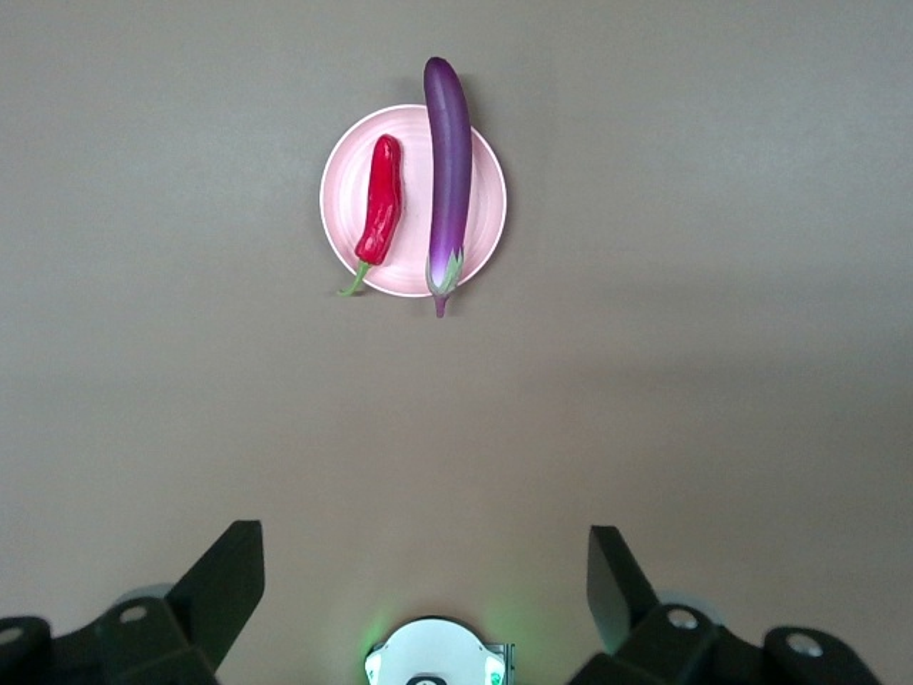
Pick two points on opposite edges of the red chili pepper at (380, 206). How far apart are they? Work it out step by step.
True size ~ 14.4 cm
Opposite edges: (364, 275), (397, 141)
Apparent size = sqrt((397 - 364)**2 + (275 - 141)**2) = 138 px
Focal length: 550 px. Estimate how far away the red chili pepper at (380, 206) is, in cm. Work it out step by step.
Distance = focal length * true size / apparent size = 550 * 14.4 / 138 = 57.4 cm
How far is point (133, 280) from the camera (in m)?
0.643
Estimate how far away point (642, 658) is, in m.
0.090
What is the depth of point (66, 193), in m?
0.621
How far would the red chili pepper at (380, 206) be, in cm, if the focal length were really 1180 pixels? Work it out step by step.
Distance = focal length * true size / apparent size = 1180 * 14.4 / 138 = 123.1 cm
